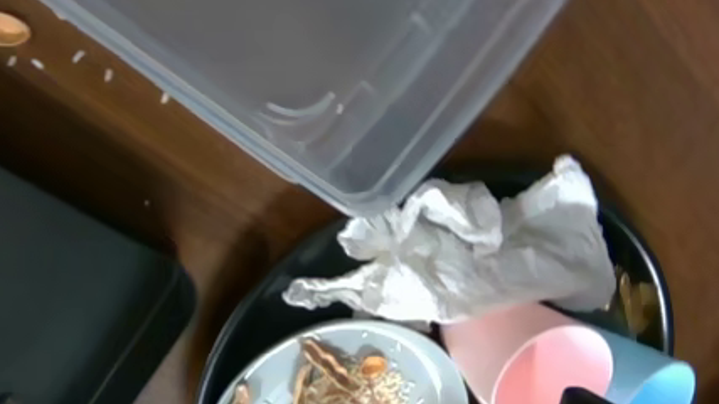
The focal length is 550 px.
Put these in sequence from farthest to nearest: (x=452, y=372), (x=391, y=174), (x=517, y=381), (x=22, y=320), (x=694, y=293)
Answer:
1. (x=694, y=293)
2. (x=452, y=372)
3. (x=517, y=381)
4. (x=22, y=320)
5. (x=391, y=174)

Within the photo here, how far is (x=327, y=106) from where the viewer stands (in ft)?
1.031

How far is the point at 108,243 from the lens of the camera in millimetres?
295

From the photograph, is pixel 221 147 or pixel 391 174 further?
pixel 221 147

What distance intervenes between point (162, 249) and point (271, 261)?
2.60 inches

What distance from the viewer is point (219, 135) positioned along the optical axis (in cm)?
30.2

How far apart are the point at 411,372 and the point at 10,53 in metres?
0.309

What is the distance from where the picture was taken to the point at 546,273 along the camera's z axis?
1.133 feet

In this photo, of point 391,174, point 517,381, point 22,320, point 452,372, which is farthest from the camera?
point 452,372

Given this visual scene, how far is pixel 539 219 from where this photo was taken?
0.357m

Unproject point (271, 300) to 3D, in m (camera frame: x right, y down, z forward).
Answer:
(-0.054, 0.060, 0.328)

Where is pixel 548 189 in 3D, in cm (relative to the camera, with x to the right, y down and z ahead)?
(11.4, -0.7, 34.9)

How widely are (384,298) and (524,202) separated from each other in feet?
0.353

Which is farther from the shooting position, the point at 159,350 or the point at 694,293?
the point at 694,293

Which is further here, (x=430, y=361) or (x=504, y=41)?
(x=430, y=361)

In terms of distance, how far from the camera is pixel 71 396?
0.310m

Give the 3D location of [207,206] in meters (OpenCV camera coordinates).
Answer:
(-0.088, 0.003, 0.310)

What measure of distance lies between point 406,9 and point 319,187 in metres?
0.149

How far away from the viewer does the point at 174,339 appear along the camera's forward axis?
0.294 meters

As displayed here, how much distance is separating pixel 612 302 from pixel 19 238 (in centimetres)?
37.4

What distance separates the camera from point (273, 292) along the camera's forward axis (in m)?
0.326

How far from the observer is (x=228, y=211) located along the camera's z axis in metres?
0.315

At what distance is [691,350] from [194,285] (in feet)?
1.346
